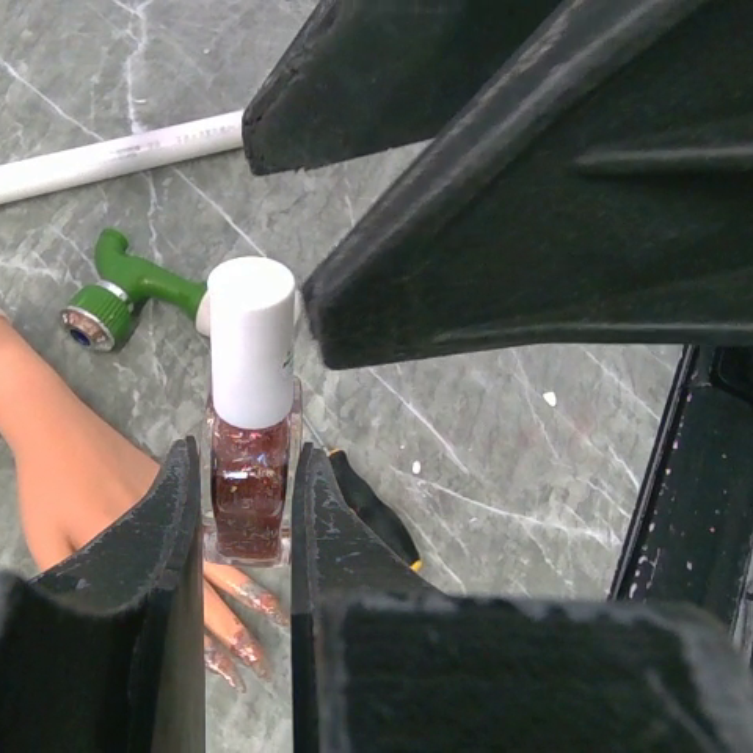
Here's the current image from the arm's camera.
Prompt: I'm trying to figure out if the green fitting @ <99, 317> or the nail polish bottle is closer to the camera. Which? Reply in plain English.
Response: The closer one is the nail polish bottle.

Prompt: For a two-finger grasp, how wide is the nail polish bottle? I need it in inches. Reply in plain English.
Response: 0.7 inches, roughly.

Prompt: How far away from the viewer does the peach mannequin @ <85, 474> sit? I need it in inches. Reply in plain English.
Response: Somewhere near 14.3 inches.

